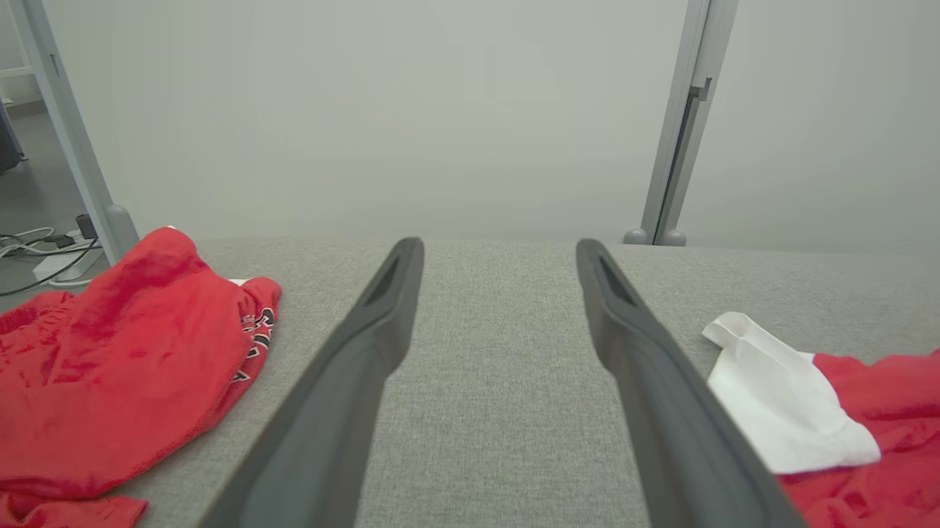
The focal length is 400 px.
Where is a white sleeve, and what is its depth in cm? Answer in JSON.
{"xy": [775, 398], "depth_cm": 21.4}
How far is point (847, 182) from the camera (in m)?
0.666
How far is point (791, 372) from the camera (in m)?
0.219
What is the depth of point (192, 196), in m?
0.708
